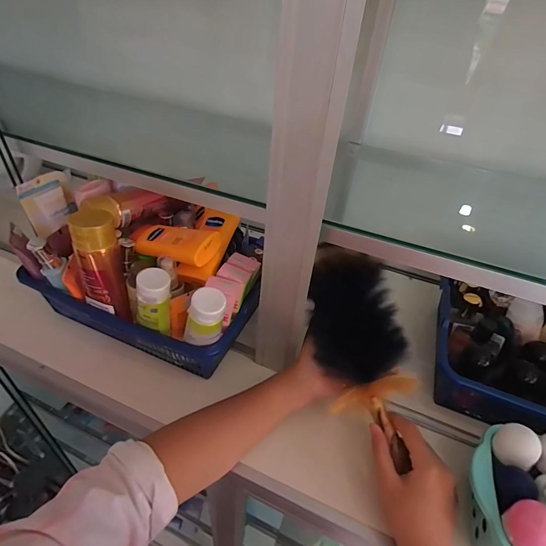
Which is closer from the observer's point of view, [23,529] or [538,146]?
[23,529]

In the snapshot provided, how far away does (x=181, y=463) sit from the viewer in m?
0.369

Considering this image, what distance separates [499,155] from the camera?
59.7cm

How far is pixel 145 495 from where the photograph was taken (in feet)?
1.028

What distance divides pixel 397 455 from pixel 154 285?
1.098 feet

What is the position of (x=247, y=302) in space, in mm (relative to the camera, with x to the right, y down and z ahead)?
(-36, 41, 467)

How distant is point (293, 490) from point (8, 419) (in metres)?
1.375

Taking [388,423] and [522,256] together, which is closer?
[388,423]

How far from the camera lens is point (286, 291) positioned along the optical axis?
1.308 ft

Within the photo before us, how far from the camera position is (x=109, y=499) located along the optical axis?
0.936 feet

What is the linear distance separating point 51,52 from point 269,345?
0.963m

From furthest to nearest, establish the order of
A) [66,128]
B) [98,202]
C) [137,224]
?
[66,128] > [137,224] > [98,202]

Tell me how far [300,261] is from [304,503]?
277 mm

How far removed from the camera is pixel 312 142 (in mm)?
287

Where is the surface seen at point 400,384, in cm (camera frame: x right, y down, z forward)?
(15.0, 13.1, 38.9)

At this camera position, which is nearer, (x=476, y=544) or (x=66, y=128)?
(x=476, y=544)

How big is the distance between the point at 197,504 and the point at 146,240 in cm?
102.4

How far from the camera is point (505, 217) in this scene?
2.018 ft

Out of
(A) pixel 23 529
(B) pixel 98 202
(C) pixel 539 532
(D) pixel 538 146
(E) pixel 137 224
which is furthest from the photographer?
(D) pixel 538 146

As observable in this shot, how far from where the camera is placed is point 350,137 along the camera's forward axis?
57.1cm

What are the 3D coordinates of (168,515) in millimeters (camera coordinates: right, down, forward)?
(-106, 246, 336)

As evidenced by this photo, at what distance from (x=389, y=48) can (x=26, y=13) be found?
82.3cm

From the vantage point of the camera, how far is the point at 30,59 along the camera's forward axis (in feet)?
2.705
